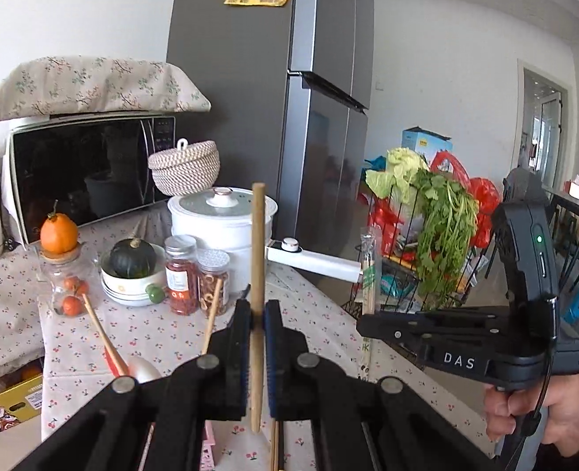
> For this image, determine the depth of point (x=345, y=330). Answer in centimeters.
Seen from the camera, point (x=345, y=330) lies at a depth of 50.6 centimeters.
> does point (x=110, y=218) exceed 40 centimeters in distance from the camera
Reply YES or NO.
YES
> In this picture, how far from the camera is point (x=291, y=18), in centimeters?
Along the camera's viewing axis, point (x=291, y=18) is 58.6 centimeters out.
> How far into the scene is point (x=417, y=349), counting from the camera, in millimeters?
In camera coordinates, point (x=417, y=349) has a depth of 146 millimeters.
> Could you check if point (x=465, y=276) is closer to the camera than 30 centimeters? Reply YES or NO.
NO
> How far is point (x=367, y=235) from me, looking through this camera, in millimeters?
In this image, the depth of point (x=367, y=235) is roughly 215 millimeters.
